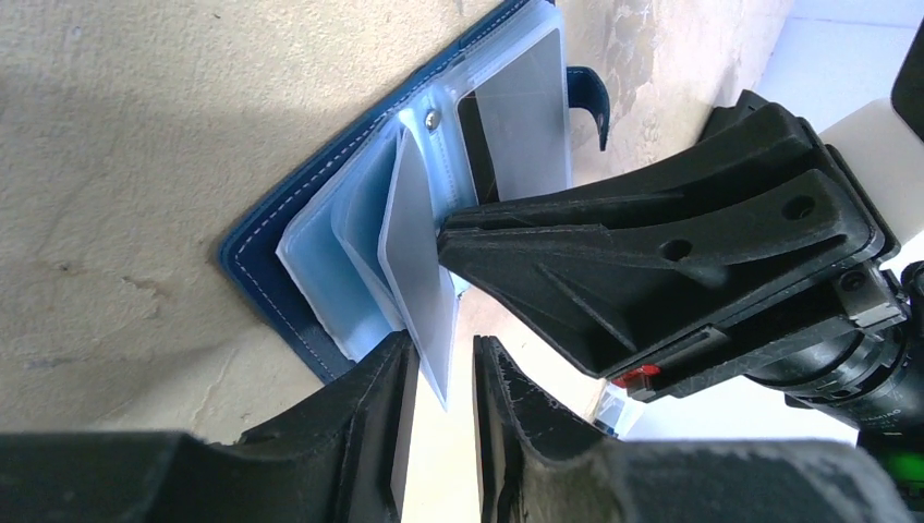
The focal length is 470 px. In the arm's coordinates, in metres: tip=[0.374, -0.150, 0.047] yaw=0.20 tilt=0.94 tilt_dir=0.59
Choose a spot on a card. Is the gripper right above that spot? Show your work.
Card: pixel (420, 272)
Going straight down, the gripper lands at: (385, 310)
Gap right in the picture ≈ 0.005 m
Gap up in the picture ≈ 0.018 m
Picture right, in the arm's axes = (cos(yaw), sin(yaw)) = (cos(0.20), sin(0.20)) = (0.980, 0.199)
Picture up, in the arm's axes = (-sin(yaw), cos(yaw)) = (-0.199, 0.980)
Move = gap right · picture right + gap up · picture up = 0.005 · (0.980, 0.199) + 0.018 · (-0.199, 0.980) = (0.001, 0.019) m
New position = tip + move = (0.374, -0.150) + (0.001, 0.019) = (0.375, -0.131) m
Distance to move = √(0.001² + 0.019²) = 0.019 m
Lined up (within 0.02 m)? 0.019 < 0.02, so yes
